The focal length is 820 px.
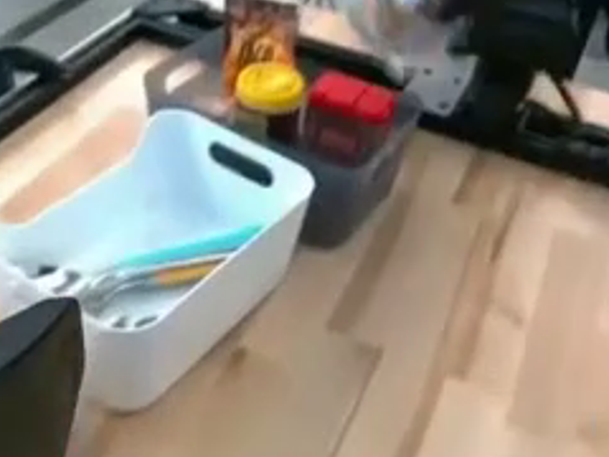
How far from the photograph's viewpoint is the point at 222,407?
1.660 ft

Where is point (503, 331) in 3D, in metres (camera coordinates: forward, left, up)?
(0.586, -0.140, -0.072)

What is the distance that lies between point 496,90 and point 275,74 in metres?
0.249

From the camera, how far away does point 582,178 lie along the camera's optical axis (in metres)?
0.741

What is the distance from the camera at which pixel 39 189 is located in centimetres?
63.7

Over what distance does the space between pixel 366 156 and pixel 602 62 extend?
4.199 feet

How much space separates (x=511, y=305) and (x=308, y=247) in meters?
0.155

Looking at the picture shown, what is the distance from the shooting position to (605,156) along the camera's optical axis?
732mm

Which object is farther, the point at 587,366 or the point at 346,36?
the point at 346,36

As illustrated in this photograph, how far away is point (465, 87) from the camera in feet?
2.563

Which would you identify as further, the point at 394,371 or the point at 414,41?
the point at 394,371

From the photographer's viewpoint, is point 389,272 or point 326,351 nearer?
point 326,351

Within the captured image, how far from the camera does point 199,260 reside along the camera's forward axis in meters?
0.573

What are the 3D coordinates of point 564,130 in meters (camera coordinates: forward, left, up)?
(0.767, -0.242, 0.092)

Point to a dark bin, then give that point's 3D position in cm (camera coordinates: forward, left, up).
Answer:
[359,161], at (62.8, -4.2, 5.2)

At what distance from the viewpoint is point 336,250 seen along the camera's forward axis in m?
0.630

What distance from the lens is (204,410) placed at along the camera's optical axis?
50.3 centimetres

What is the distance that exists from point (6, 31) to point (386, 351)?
2380 millimetres
